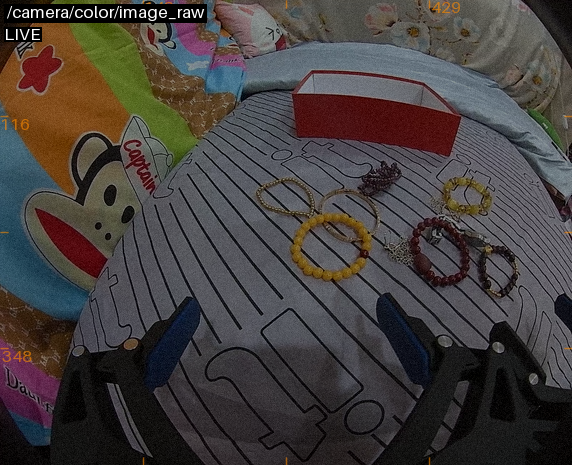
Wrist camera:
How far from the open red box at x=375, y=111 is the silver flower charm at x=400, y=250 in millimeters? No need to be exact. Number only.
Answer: 175
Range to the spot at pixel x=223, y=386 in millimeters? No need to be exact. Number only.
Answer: 116
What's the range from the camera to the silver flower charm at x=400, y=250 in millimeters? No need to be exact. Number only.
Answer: 163
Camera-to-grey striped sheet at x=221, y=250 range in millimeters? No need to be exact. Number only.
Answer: 186
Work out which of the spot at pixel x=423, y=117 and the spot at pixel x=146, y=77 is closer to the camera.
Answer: spot at pixel x=423, y=117
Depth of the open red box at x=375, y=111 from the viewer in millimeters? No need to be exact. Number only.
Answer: 225
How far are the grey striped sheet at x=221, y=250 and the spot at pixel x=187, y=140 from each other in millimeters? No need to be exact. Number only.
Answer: 254
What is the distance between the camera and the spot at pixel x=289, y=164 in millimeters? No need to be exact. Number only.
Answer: 245
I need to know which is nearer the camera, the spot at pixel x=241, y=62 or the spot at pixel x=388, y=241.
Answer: spot at pixel x=388, y=241
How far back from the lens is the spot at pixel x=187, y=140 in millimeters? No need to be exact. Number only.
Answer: 330
